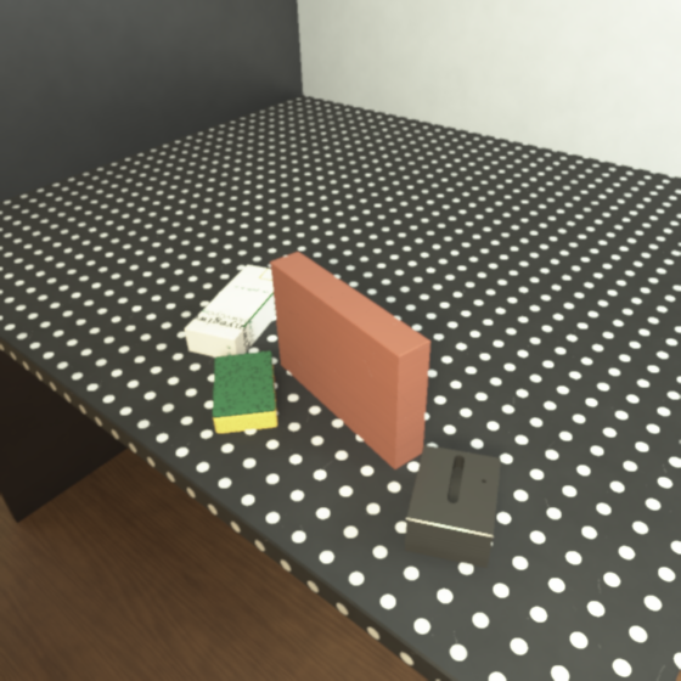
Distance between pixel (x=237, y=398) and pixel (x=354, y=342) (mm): 158mm
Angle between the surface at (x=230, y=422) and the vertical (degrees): 1 deg
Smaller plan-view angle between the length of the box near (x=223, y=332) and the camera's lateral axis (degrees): 69 deg
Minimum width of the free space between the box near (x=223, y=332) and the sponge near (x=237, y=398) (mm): 20mm
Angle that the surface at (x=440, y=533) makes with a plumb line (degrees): 0 deg
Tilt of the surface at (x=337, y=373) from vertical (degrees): 0 deg
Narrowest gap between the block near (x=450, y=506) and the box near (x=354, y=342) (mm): 21mm
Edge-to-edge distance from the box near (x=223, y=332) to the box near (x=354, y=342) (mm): 52mm
